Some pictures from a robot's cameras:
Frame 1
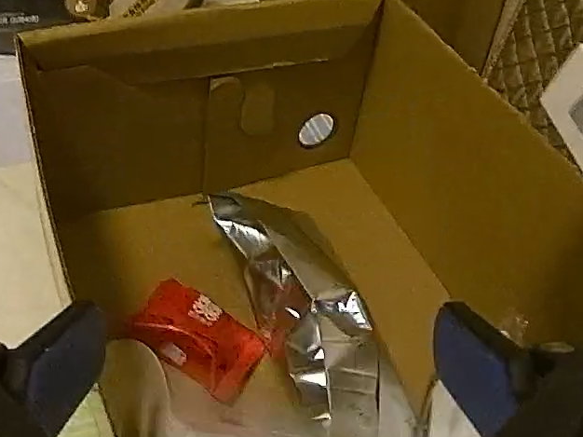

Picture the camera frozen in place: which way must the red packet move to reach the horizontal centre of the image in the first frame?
Right.
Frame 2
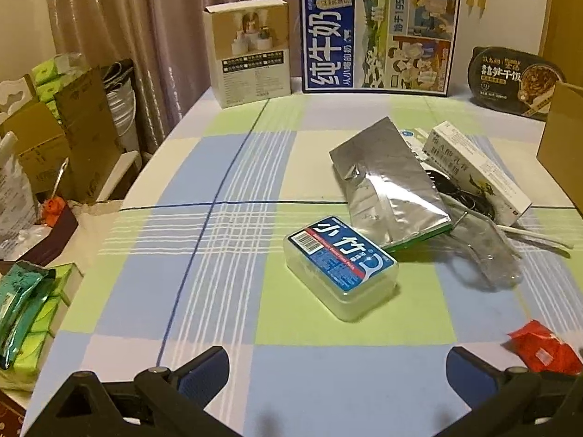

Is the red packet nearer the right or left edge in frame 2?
Right.
